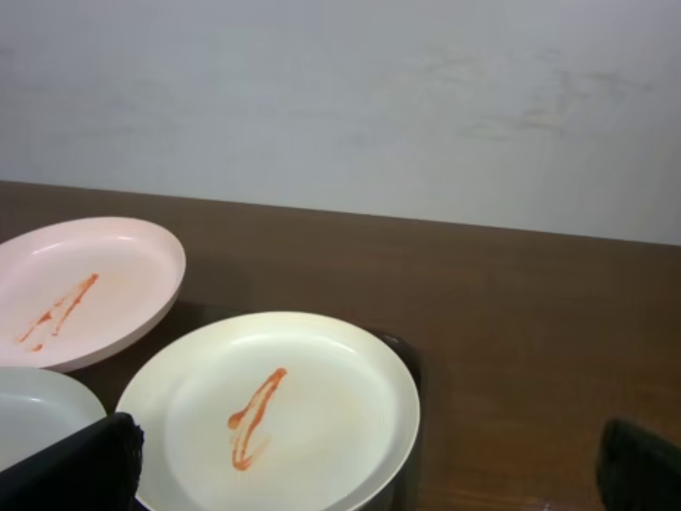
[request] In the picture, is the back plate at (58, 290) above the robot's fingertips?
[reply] Yes
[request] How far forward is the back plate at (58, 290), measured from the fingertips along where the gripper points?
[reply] 0.286 meters
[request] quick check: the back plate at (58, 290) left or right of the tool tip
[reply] Left
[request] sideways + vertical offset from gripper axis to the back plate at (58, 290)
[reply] Left: 0.265 meters; down: 0.118 meters
